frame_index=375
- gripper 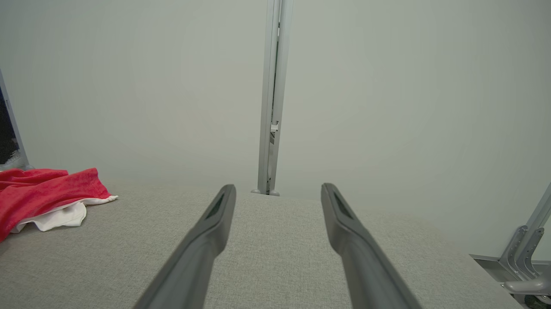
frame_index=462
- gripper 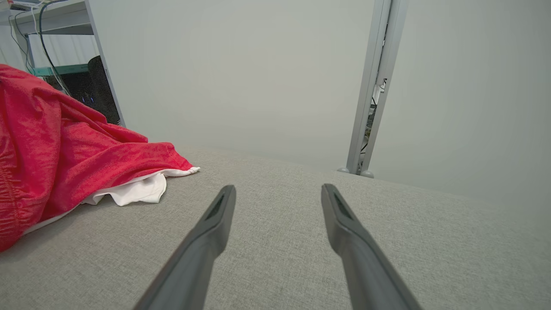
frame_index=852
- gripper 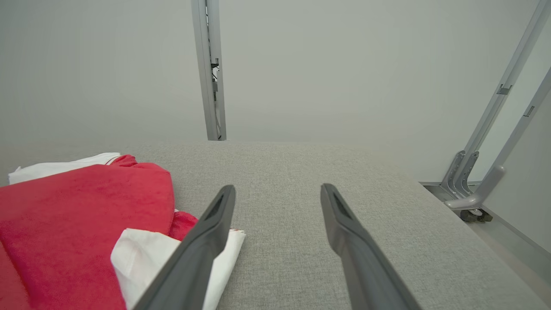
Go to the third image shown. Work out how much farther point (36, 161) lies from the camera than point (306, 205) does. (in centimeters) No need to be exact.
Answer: Roughly 5 centimetres.
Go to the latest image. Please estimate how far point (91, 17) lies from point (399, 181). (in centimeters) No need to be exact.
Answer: Roughly 83 centimetres.
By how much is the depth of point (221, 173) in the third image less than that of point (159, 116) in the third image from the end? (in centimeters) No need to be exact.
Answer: 41 centimetres.
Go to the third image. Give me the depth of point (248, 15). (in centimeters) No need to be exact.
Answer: Roughly 57 centimetres.
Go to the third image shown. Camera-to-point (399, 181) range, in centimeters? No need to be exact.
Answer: Roughly 36 centimetres.
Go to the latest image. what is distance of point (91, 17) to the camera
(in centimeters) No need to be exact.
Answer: Roughly 54 centimetres.
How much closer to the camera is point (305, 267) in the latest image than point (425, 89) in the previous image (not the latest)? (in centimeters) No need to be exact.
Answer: 29 centimetres.
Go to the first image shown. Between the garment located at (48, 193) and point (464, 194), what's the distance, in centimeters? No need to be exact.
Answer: Roughly 109 centimetres.
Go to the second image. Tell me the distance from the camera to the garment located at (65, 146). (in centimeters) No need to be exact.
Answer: Roughly 26 centimetres.
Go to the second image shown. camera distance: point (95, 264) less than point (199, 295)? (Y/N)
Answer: N.
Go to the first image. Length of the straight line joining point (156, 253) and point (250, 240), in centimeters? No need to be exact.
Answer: Roughly 13 centimetres.
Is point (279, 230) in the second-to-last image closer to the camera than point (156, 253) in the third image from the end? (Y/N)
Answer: Y.
